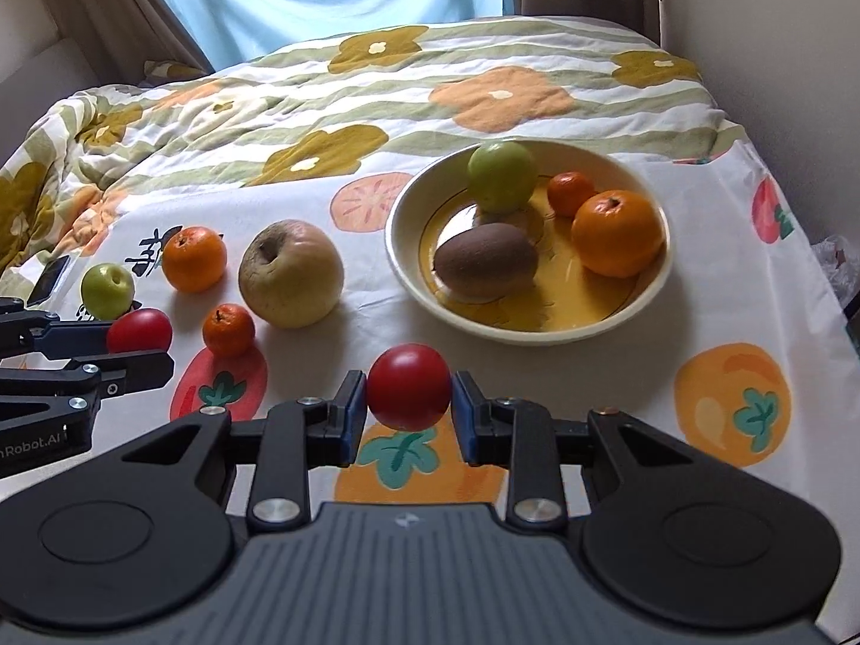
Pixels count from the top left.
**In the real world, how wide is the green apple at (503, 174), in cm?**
About 5.1 centimeters.

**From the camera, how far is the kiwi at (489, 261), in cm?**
About 26.8 centimeters.

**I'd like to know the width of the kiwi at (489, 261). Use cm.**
About 6.2 centimeters.

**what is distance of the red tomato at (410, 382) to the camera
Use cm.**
The depth is 13.5 centimeters.

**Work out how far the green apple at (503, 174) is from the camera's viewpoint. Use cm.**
The depth is 31.0 centimeters.

